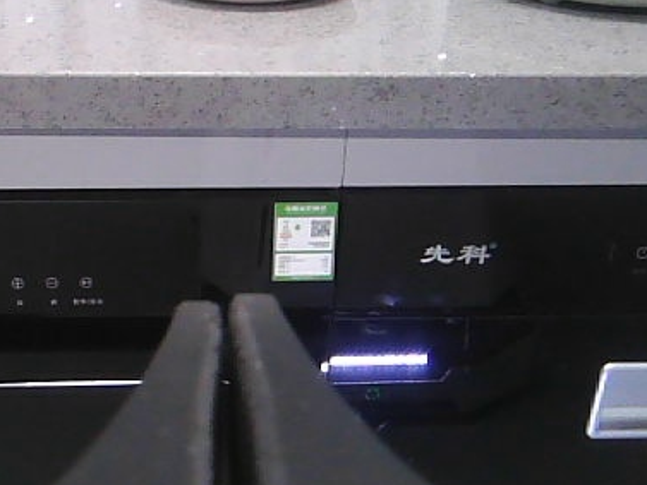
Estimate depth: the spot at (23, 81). ~0.511 m
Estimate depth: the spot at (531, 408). ~0.716 m
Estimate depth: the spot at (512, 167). ~0.598 m
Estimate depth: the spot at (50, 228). ~0.577 m
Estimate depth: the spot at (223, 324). ~0.109 m
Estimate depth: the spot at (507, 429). ~0.724 m
